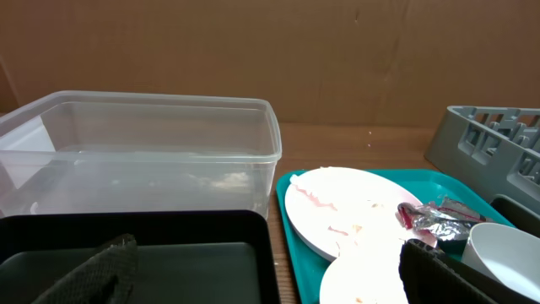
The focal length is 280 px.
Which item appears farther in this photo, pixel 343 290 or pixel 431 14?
pixel 431 14

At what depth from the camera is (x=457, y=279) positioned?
0.068 metres

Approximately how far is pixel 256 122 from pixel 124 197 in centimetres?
21.7

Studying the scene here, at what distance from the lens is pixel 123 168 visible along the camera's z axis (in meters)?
0.279

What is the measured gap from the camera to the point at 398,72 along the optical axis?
23.38 inches

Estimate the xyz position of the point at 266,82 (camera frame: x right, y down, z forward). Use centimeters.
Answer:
(-1.0, -14.8, 57.7)

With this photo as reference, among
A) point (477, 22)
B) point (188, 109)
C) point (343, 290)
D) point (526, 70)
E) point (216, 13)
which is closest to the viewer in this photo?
point (343, 290)

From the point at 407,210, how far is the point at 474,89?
48.0cm

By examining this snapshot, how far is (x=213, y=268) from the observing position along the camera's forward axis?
27.8cm

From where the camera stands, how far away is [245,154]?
0.477 m

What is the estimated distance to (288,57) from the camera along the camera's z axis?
555 mm

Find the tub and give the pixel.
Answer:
[144, 152]

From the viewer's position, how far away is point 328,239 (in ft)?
1.046

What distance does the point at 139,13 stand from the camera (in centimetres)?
49.0

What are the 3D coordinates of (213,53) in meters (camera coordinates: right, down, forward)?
(-0.112, -0.195, 0.538)

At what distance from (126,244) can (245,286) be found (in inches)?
8.01

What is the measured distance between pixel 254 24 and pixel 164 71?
199mm

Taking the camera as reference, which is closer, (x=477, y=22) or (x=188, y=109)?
(x=188, y=109)
